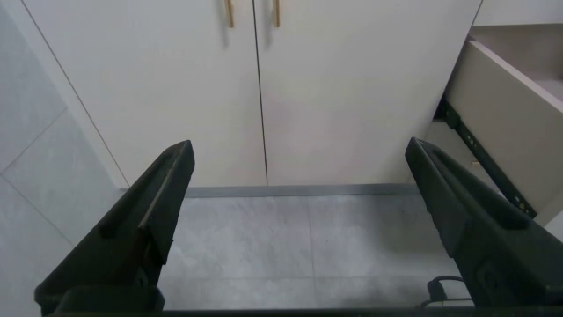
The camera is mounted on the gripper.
Operator: Pick the nearer of pixel (106, 178) and pixel (13, 25).
a) pixel (106, 178)
b) pixel (13, 25)
Robot: b
Operator: please estimate depth for pixel (536, 109)
a) 24.7 centimeters
b) 43.6 centimeters
Robot: b
Operator: How much farther from the viewer is pixel (129, 173) than pixel (28, 179)?
a) 27.2 centimeters
b) 14.7 centimeters
c) 7.9 centimeters
Robot: a
Operator: How far away from the viewer does pixel (108, 161) sit?
a) 76.2 centimeters
b) 163.1 centimeters
Robot: a
Operator: I'd like the distance from the camera to pixel (546, 51).
a) 61.3 centimeters
b) 40.9 centimeters
Robot: a
Operator: Now find how far pixel (106, 178) is from pixel (13, 25).
a) 66.6 centimeters
b) 24.4 centimeters
c) 40.3 centimeters
Robot: c
